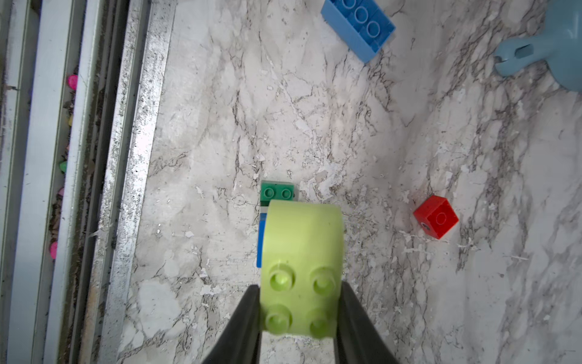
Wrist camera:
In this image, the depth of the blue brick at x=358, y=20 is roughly 18.9 cm.
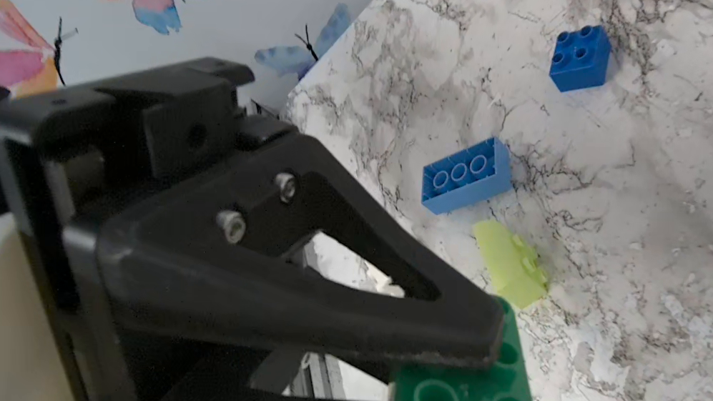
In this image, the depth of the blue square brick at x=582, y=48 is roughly 31.1 cm.
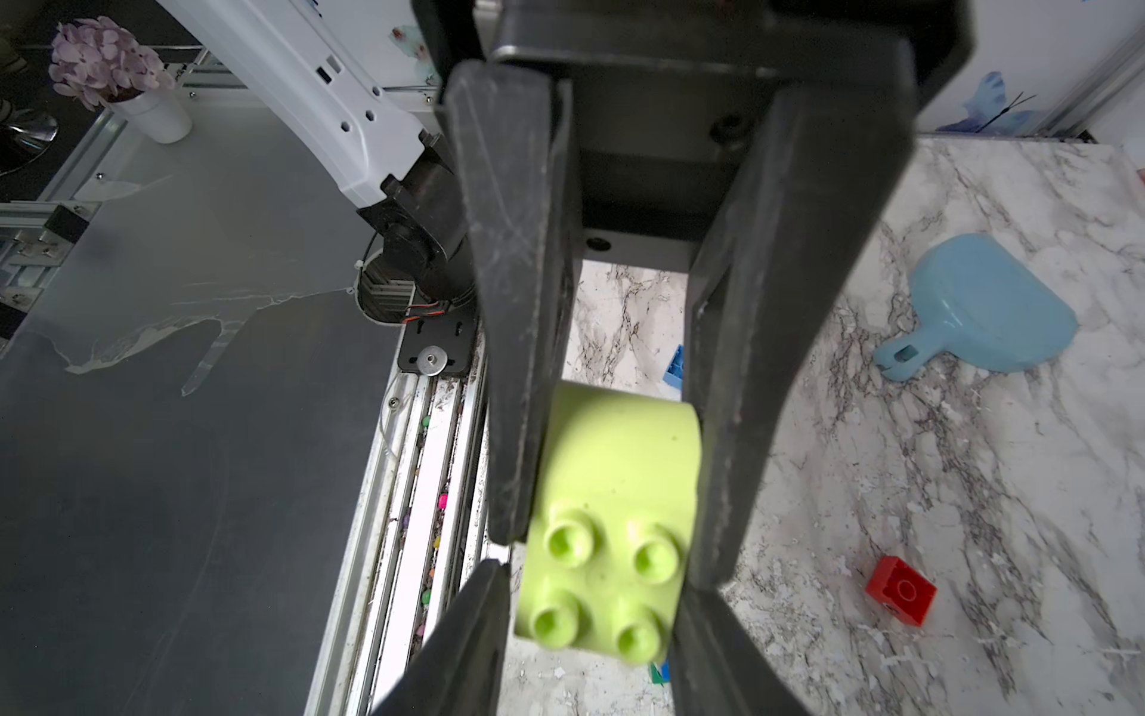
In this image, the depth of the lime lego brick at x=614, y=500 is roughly 7.7 cm.
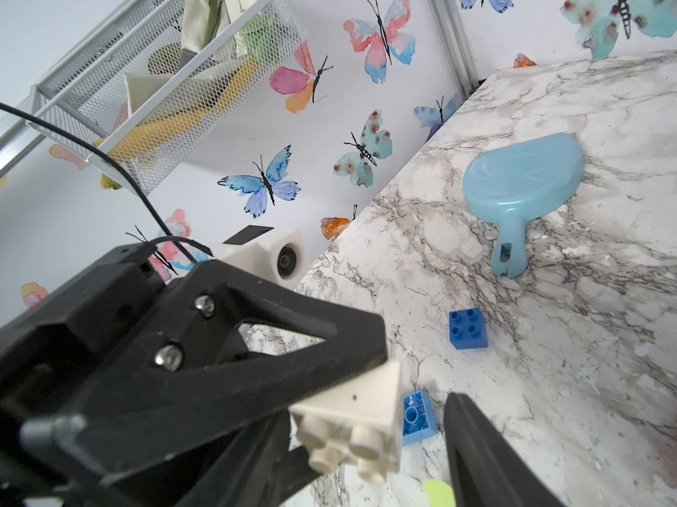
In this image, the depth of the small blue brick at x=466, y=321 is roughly 28.5 cm.
